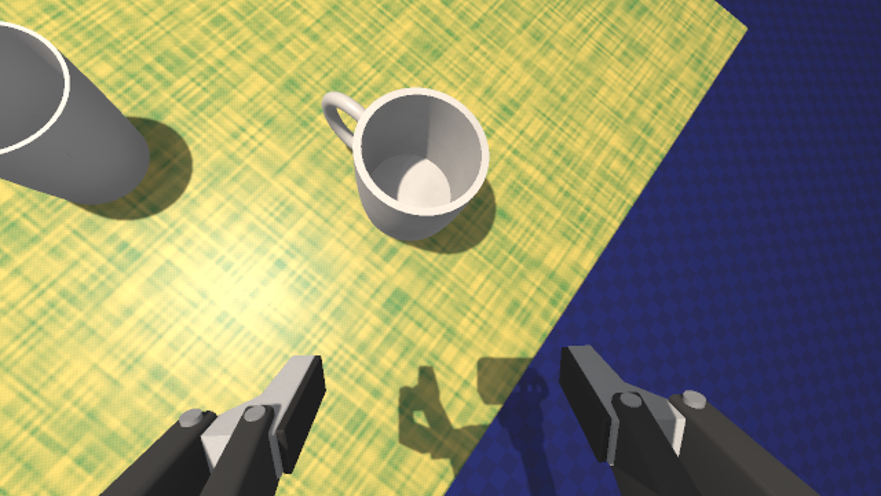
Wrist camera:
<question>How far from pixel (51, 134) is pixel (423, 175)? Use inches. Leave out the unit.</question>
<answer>8.8</answer>
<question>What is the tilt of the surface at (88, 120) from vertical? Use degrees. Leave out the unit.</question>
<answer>2</answer>
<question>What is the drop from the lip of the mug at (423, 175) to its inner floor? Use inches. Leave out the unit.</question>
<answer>3.1</answer>
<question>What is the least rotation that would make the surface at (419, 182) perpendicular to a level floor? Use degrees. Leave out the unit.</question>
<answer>90</answer>
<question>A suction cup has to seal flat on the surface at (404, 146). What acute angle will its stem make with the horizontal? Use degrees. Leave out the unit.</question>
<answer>5</answer>
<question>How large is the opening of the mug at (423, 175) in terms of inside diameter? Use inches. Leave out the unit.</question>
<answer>3.0</answer>
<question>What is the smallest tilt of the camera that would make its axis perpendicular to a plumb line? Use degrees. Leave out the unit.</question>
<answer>74</answer>
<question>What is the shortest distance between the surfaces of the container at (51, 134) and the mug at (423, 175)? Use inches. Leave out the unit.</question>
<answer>5.0</answer>
